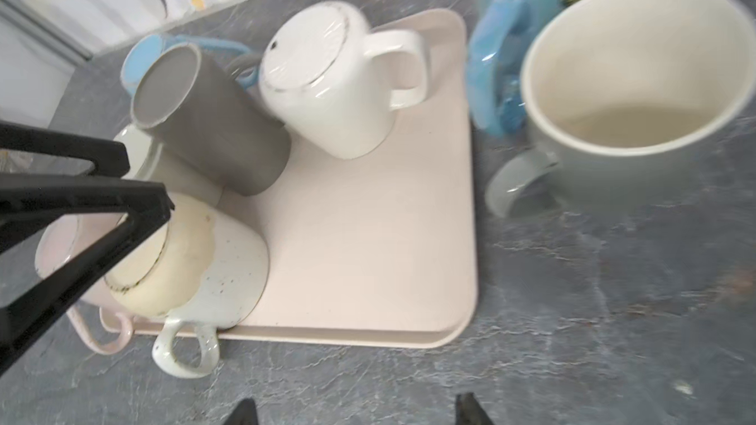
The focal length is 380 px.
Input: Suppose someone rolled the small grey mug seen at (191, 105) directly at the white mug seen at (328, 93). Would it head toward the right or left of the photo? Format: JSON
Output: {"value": "right"}
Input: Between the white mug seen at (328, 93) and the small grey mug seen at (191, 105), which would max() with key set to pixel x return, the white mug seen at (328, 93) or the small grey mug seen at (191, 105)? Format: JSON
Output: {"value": "the white mug"}
